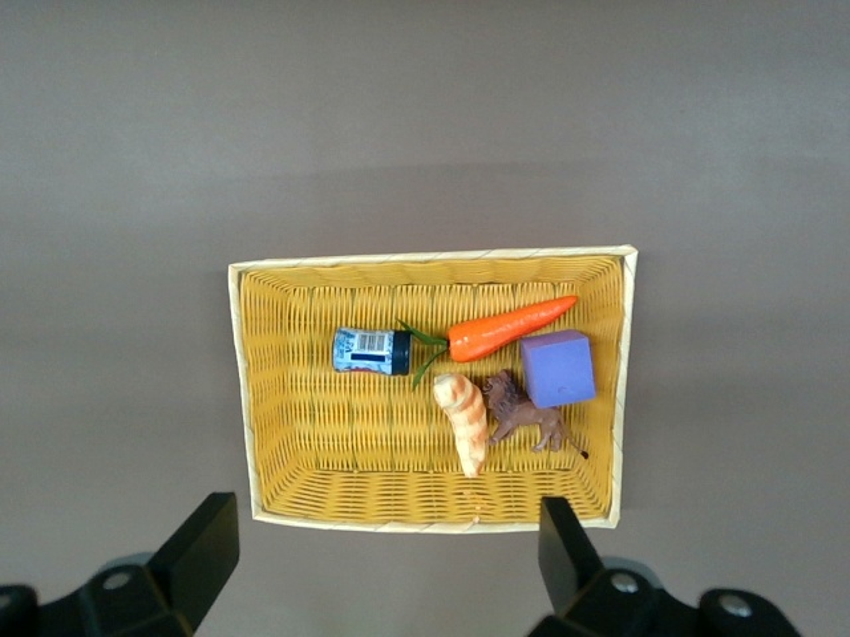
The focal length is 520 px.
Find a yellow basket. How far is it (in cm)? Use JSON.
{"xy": [253, 398], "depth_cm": 53.0}
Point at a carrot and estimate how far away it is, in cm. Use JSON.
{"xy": [510, 328], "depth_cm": 53.2}
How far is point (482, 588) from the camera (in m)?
0.614
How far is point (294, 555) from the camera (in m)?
0.618
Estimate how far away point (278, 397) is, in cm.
56.6
